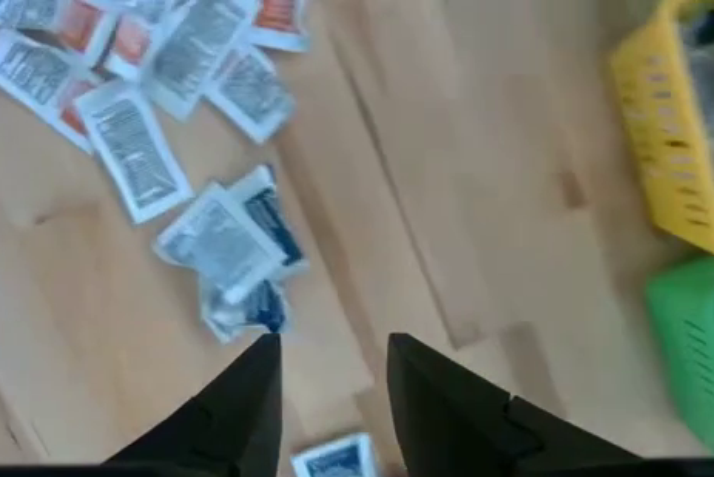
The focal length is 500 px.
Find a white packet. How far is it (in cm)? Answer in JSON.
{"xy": [113, 107], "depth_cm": 23.3}
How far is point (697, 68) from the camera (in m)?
0.225
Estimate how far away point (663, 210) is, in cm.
23.3
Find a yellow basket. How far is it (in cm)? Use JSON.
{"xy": [679, 161], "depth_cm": 20.5}
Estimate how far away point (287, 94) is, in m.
0.234
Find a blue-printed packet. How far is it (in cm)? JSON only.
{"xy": [336, 470], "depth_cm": 26.7}
